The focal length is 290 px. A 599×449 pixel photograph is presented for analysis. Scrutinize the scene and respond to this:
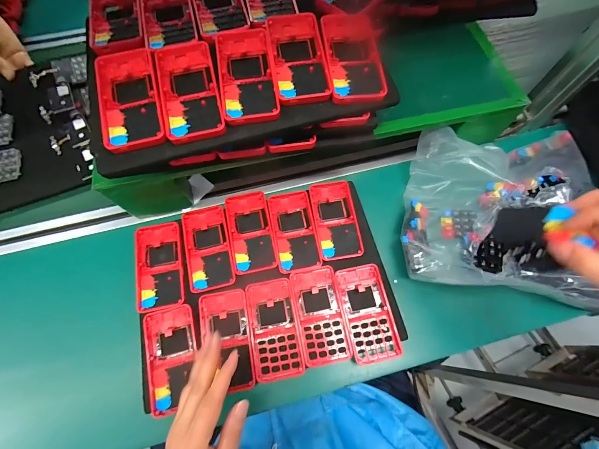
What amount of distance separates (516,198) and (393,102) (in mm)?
195

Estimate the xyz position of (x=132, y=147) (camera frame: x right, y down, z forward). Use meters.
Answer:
(-0.178, -0.082, 0.312)

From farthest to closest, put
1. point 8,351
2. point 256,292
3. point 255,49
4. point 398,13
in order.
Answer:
point 8,351 > point 398,13 > point 256,292 > point 255,49

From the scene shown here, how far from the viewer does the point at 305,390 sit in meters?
0.385

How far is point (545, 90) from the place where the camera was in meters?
0.456

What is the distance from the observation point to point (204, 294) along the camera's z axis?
0.400 m

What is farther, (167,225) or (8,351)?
(8,351)

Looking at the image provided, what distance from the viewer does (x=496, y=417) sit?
797 millimetres

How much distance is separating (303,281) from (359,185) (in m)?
0.216

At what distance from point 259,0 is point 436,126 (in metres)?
0.300

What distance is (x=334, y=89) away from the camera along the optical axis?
33.1 centimetres

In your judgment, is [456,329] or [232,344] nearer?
[232,344]

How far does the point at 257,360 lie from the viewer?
1.222ft

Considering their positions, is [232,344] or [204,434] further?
[232,344]

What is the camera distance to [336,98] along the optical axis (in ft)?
1.081

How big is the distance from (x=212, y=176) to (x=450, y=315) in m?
0.435

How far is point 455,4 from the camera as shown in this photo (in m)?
0.469

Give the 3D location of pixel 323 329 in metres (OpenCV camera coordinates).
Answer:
(0.033, 0.141, 0.390)

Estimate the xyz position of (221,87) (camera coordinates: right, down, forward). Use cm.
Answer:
(-8.8, -15.5, 33.0)

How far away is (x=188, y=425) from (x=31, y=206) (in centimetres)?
46.8

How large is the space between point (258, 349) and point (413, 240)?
0.838 ft

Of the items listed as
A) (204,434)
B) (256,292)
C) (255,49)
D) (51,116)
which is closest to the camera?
(204,434)

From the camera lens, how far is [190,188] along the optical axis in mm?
473
